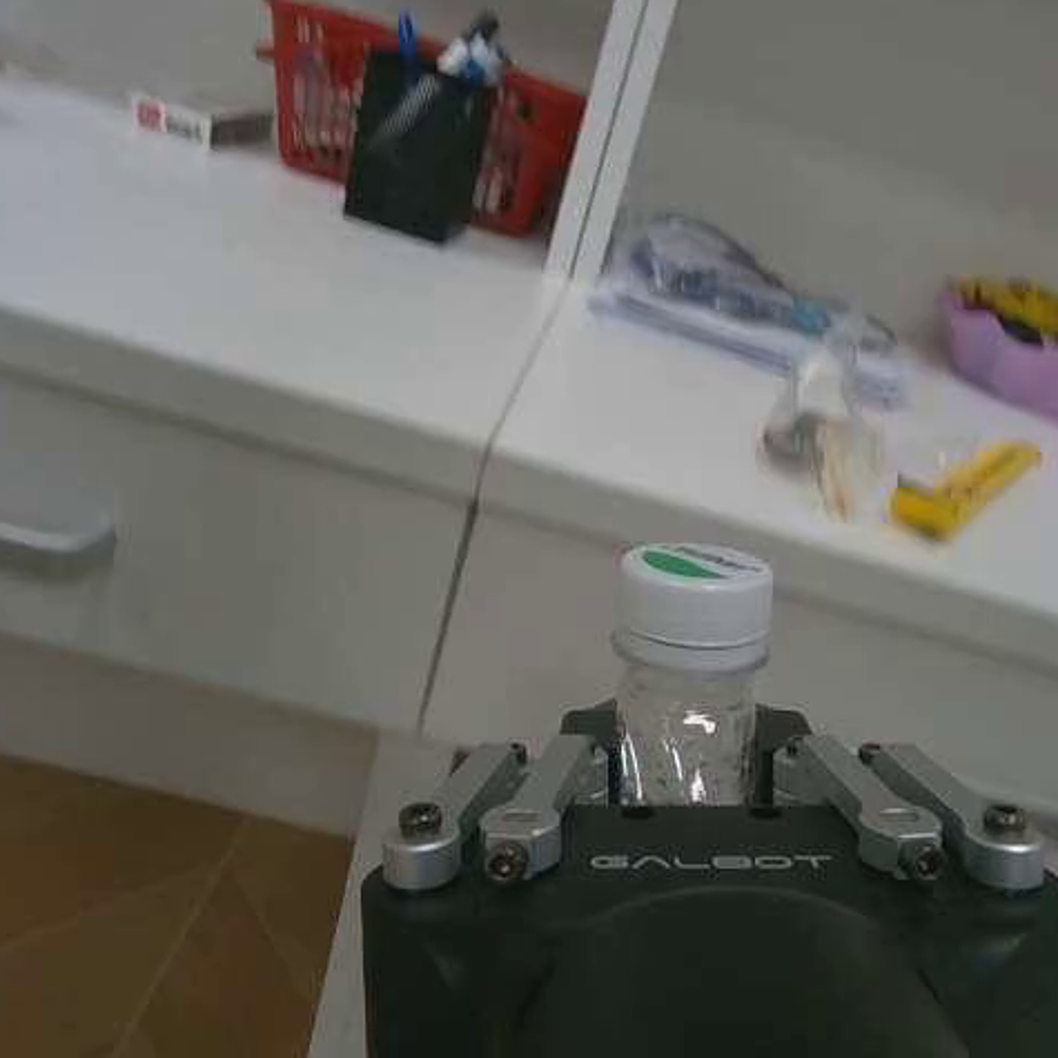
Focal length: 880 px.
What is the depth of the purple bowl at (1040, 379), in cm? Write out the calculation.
Physical span ~ 5.6 cm
Endpoints: (1029, 409), (1056, 341)
Span in pixels = sqrt((1056 - 1029)**2 + (409 - 341)**2) = 73 px
Depth = focal length * physical span / span in pixels = 880 * 5.6 / 73 = 67.5 cm
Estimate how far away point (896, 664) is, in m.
0.355
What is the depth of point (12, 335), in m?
0.306
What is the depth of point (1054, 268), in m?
0.793
